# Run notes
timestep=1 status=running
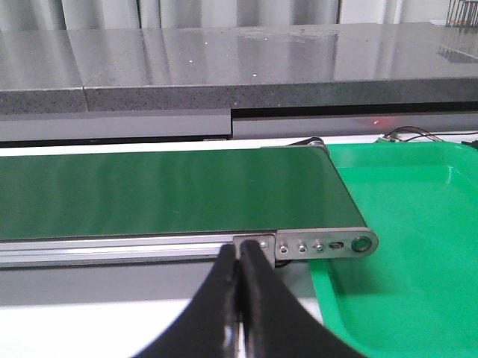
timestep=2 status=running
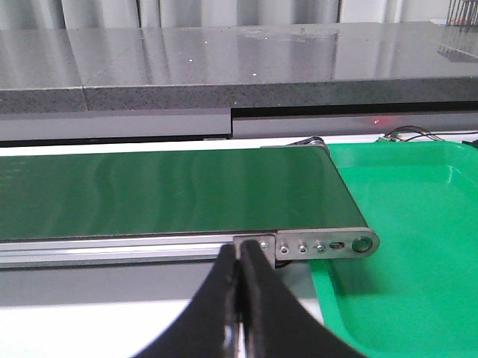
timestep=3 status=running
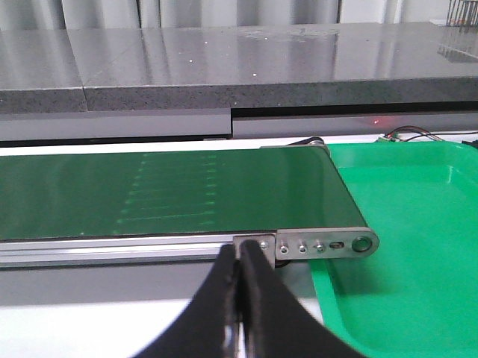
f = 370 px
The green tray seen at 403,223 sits 34 centimetres from the gripper's fingertips.
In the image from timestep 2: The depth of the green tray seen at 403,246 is 37 centimetres.
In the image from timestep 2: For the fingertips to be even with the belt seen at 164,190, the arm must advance 22 centimetres.
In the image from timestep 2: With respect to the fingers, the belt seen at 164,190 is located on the left.
